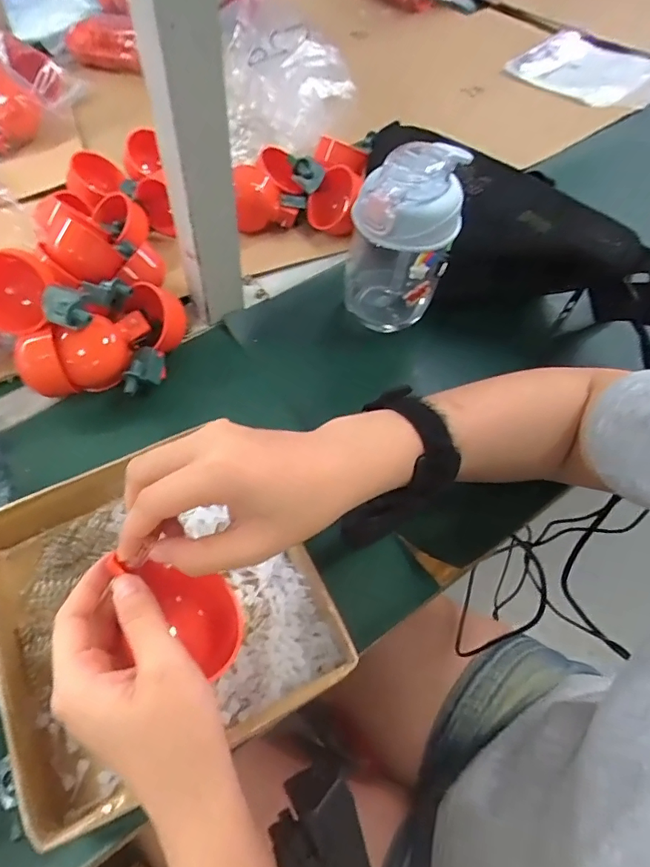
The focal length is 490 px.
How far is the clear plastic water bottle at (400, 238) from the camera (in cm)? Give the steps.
Edges: (418, 142), (388, 333)
Physical size ≈ 16.6 cm
Apparent size = √((418 − 388)² + (333 − 142)²) = 193 px
Distance = focal length × physical size / apparent size = 490 × 16.6 / 193 = 42.1 cm
